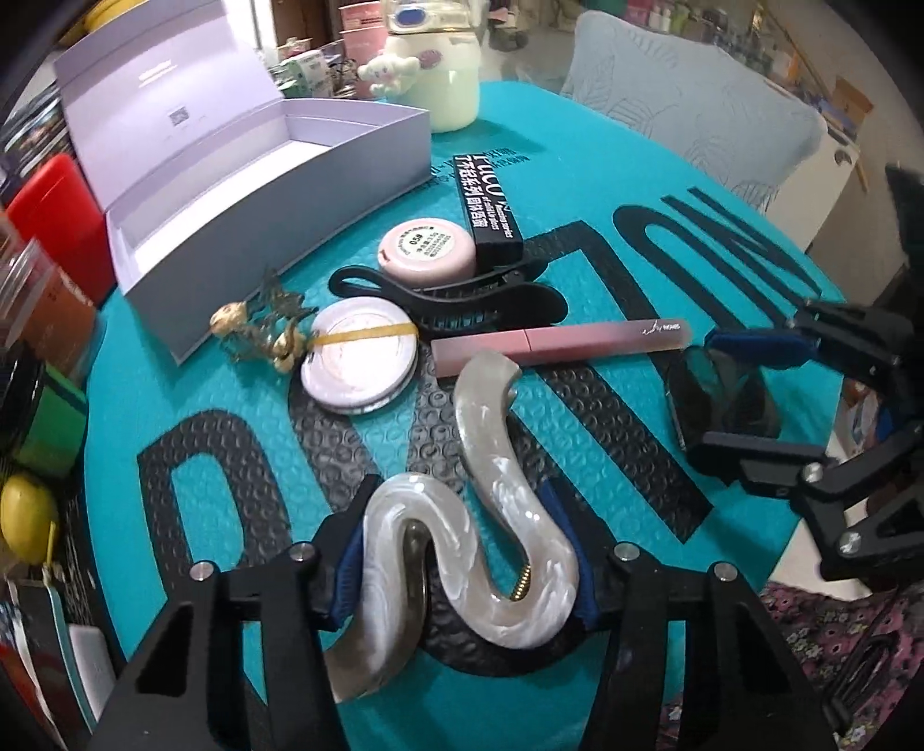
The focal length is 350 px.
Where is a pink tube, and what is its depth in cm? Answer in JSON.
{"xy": [555, 341], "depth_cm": 14.5}
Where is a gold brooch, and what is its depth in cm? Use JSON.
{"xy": [260, 330], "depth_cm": 13.2}
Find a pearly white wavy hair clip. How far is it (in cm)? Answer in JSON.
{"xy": [491, 497], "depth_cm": 9.1}
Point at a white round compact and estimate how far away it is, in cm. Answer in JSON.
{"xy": [358, 364], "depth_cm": 13.9}
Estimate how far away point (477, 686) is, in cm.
9.0
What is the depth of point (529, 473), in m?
0.131
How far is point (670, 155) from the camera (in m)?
0.299
